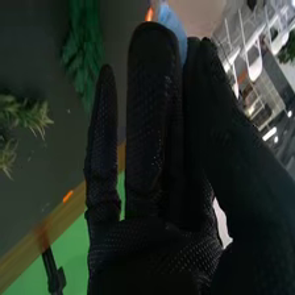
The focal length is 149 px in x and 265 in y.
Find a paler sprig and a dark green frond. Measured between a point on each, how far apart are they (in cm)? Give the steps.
Paler sprig: at (21, 117), depth ≈ 14.1 cm
Dark green frond: at (82, 49), depth ≈ 14.9 cm
Gap across the image ≈ 6.8 cm
Depth gap = 14.9 - 14.1 = 0.8 cm
Distance = sqrt(gap across the image^2 + depth gap^2) = sqrt(6.8^2 + 0.8^2) = 6.8 cm
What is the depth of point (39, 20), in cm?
11.7
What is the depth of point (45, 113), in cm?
16.0
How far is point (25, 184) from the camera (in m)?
0.206
